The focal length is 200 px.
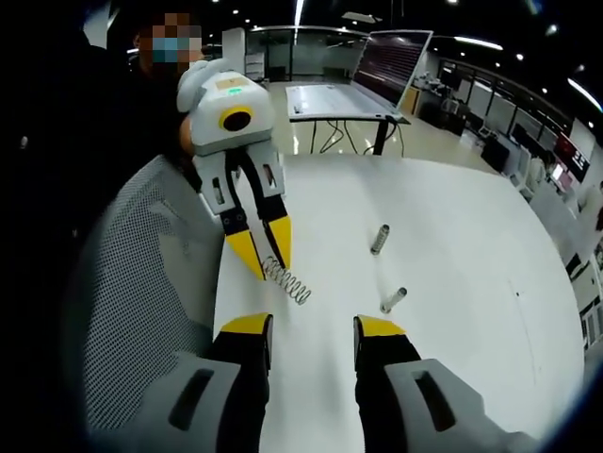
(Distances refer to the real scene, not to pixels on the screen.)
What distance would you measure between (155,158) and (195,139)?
0.14 meters

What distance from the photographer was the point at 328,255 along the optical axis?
30.7 cm

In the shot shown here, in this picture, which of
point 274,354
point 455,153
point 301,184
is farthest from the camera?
point 455,153

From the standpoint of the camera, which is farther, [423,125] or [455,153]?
[423,125]

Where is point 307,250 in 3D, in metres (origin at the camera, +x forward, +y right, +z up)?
(0.312, -0.003, -0.031)

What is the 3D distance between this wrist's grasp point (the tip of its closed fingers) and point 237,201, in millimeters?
126

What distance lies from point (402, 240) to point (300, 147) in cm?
213.0

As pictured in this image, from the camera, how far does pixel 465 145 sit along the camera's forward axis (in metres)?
3.12

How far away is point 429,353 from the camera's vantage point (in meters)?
0.20

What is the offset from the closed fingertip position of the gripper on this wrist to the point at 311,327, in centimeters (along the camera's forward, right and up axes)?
(10.8, -0.1, -6.1)

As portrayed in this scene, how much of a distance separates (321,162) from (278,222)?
35.4 cm

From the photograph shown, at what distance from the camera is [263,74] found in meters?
4.45

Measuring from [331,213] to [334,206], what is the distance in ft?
0.07

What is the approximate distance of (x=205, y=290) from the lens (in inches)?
10.54

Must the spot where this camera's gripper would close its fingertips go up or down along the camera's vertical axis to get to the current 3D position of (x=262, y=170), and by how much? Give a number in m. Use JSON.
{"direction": "up", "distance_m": 0.120}

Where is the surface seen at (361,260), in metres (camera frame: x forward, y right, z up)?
(0.303, 0.081, -0.046)

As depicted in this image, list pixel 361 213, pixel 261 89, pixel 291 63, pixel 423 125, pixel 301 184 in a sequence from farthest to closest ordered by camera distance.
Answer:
1. pixel 291 63
2. pixel 423 125
3. pixel 301 184
4. pixel 361 213
5. pixel 261 89

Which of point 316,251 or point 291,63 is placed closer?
point 316,251

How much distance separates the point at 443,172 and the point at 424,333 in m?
0.52

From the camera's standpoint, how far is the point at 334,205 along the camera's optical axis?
38.3cm

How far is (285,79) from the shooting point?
15.244 feet

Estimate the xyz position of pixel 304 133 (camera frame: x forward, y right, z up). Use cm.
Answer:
(249.6, -6.2, 132.1)

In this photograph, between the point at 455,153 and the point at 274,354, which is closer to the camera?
the point at 274,354

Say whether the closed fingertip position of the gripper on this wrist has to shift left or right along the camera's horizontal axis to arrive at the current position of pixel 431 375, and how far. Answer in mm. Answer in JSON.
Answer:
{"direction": "right", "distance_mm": 37}

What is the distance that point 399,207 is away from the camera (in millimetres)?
389

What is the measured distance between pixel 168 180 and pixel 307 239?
0.24m

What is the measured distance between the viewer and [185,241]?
25.1cm
